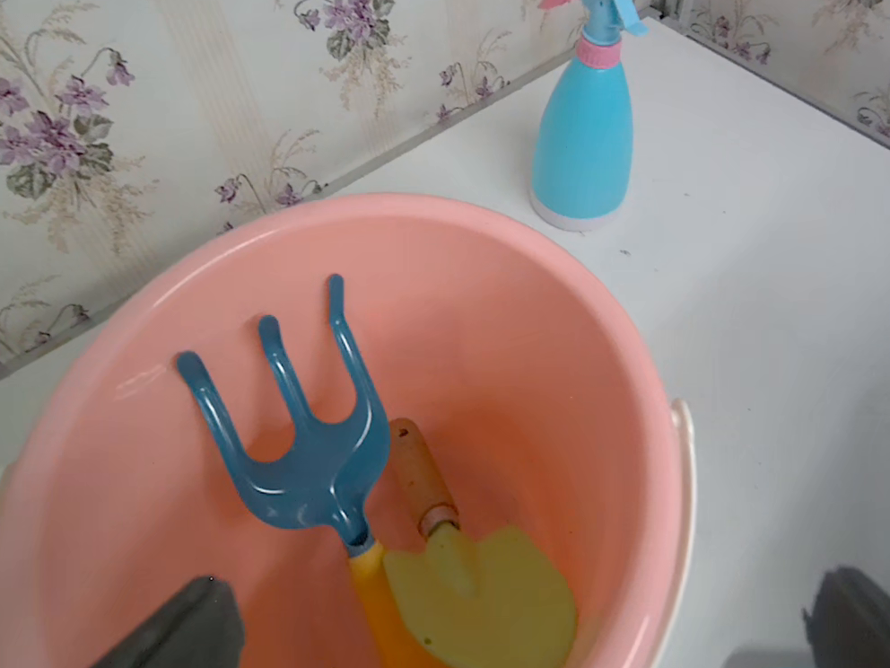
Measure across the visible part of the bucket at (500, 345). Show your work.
Real span ~ 21.7 cm
Edge pixels: (2, 499), (692, 499)
Span in the image = 692 - 2 = 690 px
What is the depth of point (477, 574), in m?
0.28
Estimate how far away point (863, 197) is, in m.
0.56
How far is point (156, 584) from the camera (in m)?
0.21
